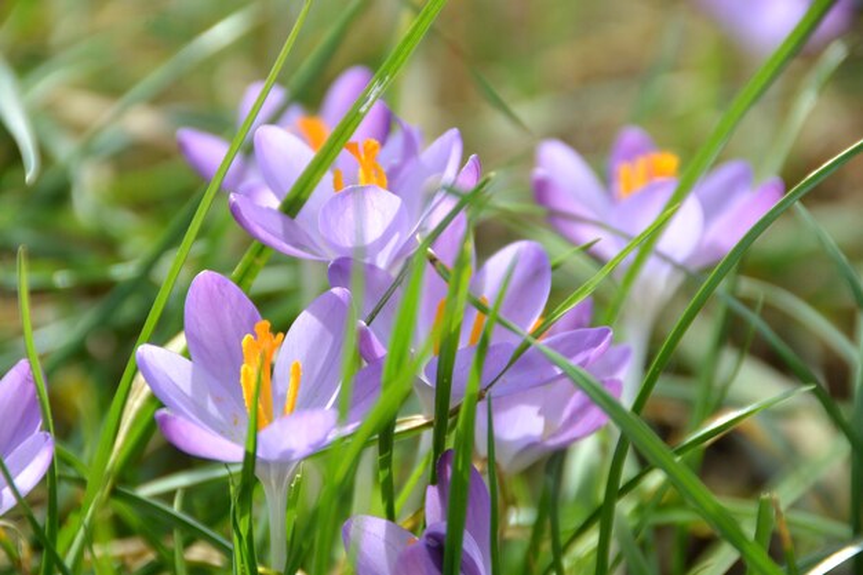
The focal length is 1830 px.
What's the distance to the blade of grass crossing flower at pixel (450,345) from the camera position? [inches] Reply in plain English. Relative to the camera, the blade of grass crossing flower at pixel (450,345) sits at a depth of 13.8 inches.
The yellow stigma at pixel (259,370) — how long is it? [inches] Reply in plain English. The longest side of the yellow stigma at pixel (259,370) is approximately 0.8 inches.
Width across the crocus petal at pixel (315,352), please. [inches] Reply in plain English. Width-wise, the crocus petal at pixel (315,352) comes in at 0.5 inches.
need distance the crocus petal at pixel (315,352) to the yellow stigma at pixel (259,370)
[inches] Reply in plain English. The estimated distance from the yellow stigma at pixel (259,370) to the crocus petal at pixel (315,352) is 1.5 inches.
